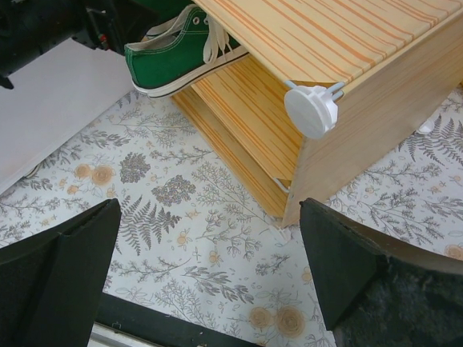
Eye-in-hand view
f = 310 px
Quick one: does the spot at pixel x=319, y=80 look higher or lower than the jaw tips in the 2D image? higher
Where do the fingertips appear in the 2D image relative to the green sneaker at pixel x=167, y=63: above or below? below
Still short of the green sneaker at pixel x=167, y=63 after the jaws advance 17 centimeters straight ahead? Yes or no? yes
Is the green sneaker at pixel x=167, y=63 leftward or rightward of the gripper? left
